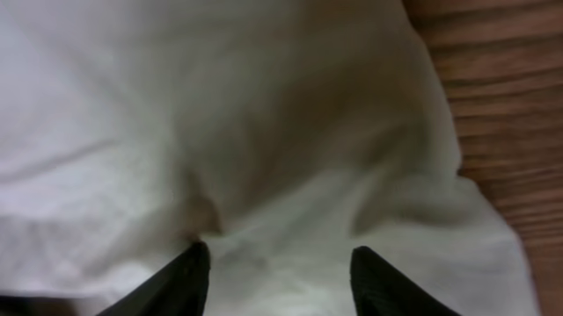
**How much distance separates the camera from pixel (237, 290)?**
Roughly 13 centimeters.

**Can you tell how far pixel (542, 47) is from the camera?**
7 centimeters or so.

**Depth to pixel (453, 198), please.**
The camera is 10 centimeters from pixel (453, 198).

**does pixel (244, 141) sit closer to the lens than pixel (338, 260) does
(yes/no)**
yes

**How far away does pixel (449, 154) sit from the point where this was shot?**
It's roughly 9 centimeters from the lens.

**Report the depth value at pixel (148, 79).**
The camera is 9 centimeters from pixel (148, 79).

